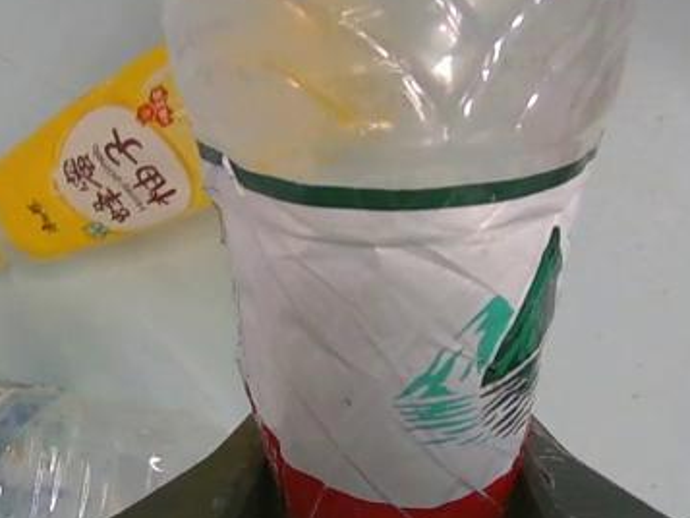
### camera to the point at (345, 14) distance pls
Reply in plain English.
From the lens, the point at (345, 14) is about 7.3 cm away.

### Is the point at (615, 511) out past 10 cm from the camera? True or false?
false

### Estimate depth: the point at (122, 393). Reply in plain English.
The camera is separated from the point at (122, 393) by 35.3 cm.

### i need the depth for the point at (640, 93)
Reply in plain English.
From the lens, the point at (640, 93) is about 30.4 cm away.

